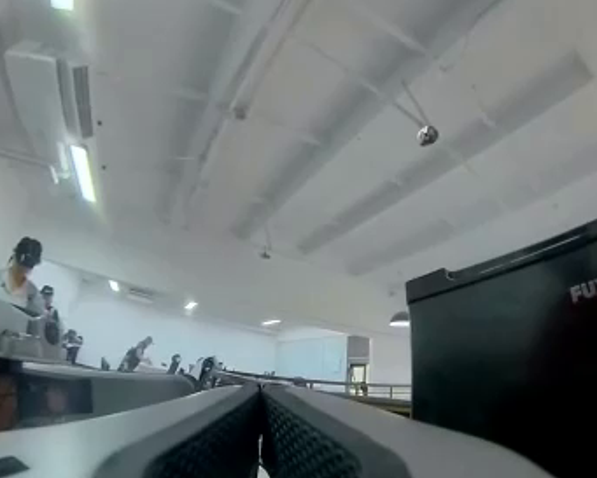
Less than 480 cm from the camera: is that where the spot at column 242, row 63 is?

yes

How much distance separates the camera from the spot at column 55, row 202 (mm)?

The spot at column 55, row 202 sits about 3724 mm away.

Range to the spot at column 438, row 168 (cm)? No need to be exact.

It's about 353 cm away.

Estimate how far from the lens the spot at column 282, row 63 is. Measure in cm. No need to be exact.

About 237 cm.

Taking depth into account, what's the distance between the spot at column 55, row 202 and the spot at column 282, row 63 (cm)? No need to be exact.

They're about 468 cm apart.

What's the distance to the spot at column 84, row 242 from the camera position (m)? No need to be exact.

I'd say 3.96 m.

